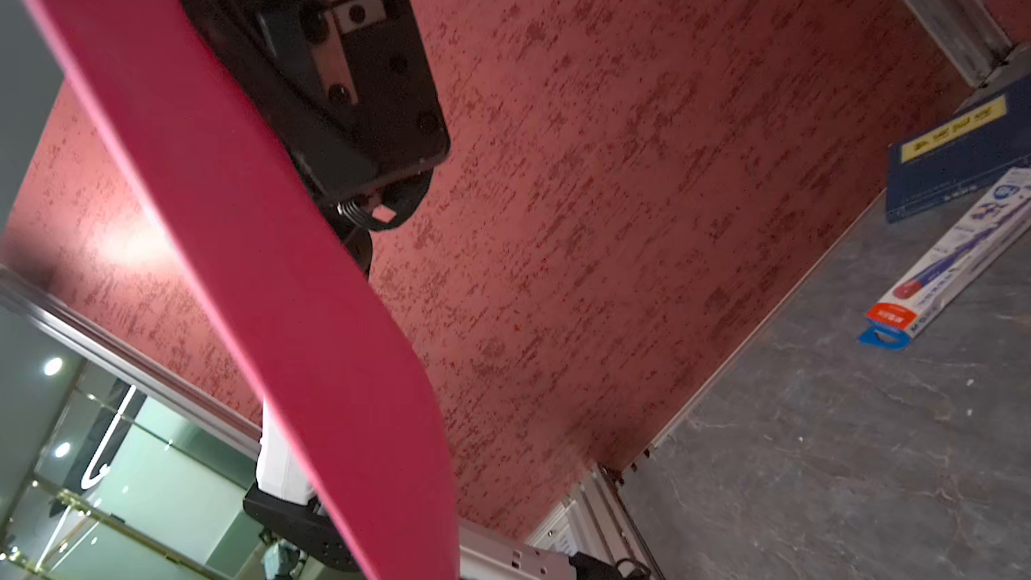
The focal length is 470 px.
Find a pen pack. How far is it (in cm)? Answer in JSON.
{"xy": [965, 247], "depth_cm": 46.4}
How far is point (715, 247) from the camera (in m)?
0.688
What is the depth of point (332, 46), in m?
0.156
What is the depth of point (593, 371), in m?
0.747
